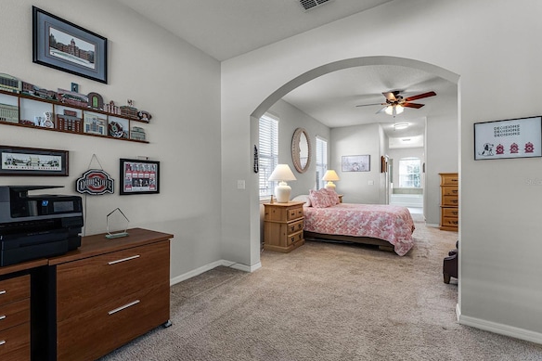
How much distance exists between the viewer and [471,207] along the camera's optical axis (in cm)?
212

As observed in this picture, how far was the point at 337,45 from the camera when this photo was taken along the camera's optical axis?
2710 millimetres

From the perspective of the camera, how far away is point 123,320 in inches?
68.2

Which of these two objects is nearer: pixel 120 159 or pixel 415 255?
pixel 120 159

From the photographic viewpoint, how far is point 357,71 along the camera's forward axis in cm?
403

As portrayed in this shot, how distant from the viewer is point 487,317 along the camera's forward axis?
2.06 metres

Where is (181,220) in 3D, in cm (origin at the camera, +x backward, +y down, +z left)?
(-295, 46, 105)

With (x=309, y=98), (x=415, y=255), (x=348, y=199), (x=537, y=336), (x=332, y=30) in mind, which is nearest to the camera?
(x=537, y=336)

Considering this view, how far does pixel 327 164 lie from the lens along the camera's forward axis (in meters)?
7.92

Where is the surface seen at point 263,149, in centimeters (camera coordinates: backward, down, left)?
(-482, -57, 16)

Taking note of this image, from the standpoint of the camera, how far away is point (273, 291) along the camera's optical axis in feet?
8.88

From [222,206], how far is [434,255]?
336 centimetres

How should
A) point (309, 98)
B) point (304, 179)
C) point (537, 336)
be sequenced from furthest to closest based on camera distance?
point (304, 179)
point (309, 98)
point (537, 336)

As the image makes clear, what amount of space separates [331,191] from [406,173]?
341 inches

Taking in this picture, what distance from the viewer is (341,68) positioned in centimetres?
288

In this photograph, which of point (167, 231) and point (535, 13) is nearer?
point (535, 13)

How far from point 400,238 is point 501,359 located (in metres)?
2.44

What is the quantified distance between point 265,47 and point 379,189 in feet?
19.2

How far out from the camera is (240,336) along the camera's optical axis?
75.9 inches

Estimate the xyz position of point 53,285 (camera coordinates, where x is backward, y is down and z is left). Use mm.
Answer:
(-1396, 588, 1222)

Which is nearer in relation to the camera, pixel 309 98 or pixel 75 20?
pixel 75 20

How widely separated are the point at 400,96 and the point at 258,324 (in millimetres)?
4601

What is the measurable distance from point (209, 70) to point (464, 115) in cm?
283
